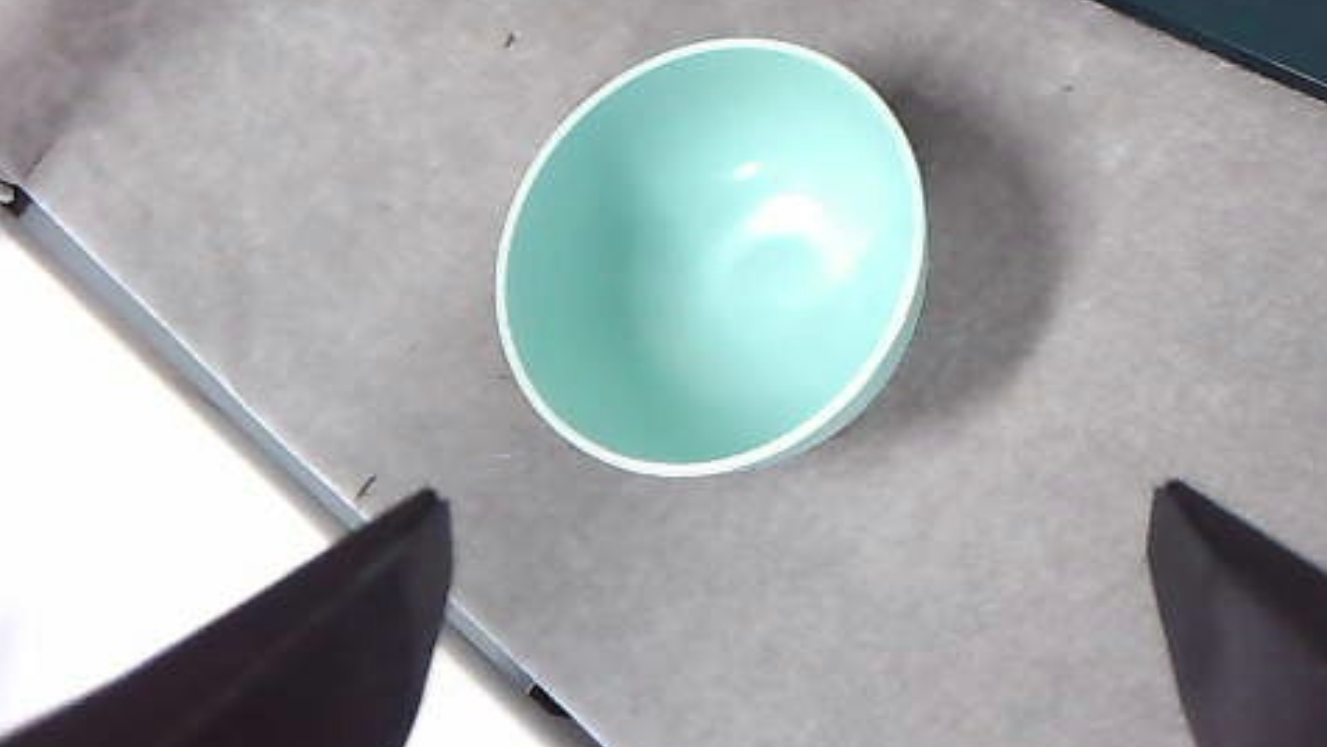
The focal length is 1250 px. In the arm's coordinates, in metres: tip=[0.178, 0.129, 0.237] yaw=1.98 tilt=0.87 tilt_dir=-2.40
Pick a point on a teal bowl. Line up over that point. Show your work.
Teal bowl: pixel (712, 285)
Going straight down, the gripper lands at: (1117, 704)
Gap right in the picture ≈ -0.105 m
Gap up in the picture ≈ 0.117 m
Picture right, in the arm's axes = (cos(yaw), sin(yaw)) = (cos(1.98), sin(1.98)) = (-0.398, 0.917)
Picture up, in the arm's axes = (-sin(yaw), cos(yaw)) = (-0.917, -0.398)
Move = gap right · picture right + gap up · picture up = -0.105 · (-0.398, 0.917) + 0.117 · (-0.917, -0.398) = (-0.065, -0.143) m
Target = tip + move = (0.178, 0.129) + (-0.065, -0.143) = (0.113, -0.014) m
Length of the move = √((-0.065)² + (-0.143)²) = 0.157 m
Lined up already (within 0.02 m)? 0.157 ≥ 0.02, so no
